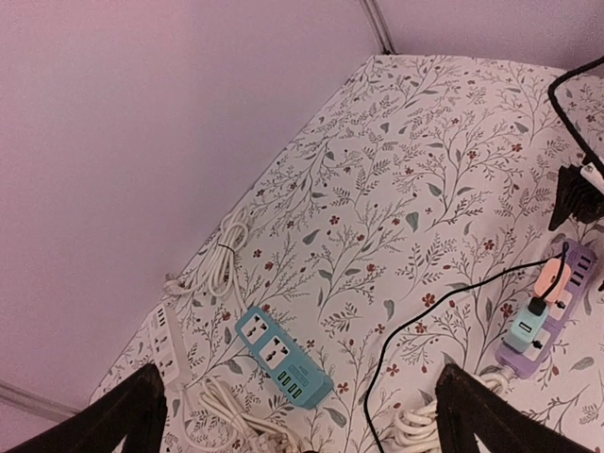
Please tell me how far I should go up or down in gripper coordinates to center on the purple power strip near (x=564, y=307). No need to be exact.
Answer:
down 4 inches
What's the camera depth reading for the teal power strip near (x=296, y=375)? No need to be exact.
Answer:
14 inches
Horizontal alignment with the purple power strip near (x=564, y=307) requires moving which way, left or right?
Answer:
right
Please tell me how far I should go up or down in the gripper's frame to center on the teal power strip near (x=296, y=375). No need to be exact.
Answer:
down 9 inches
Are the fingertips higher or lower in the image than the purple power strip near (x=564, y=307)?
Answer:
lower
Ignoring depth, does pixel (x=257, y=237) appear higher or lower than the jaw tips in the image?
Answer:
higher
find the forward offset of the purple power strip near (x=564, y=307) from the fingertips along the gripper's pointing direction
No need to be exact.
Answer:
5 inches
